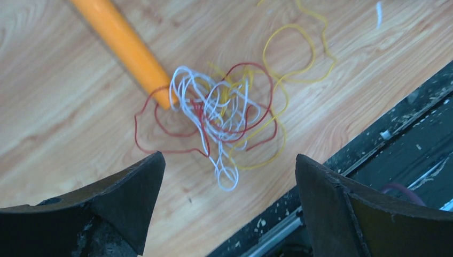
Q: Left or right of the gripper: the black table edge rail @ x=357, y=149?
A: right
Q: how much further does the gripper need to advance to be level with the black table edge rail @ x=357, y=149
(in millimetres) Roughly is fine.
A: 106
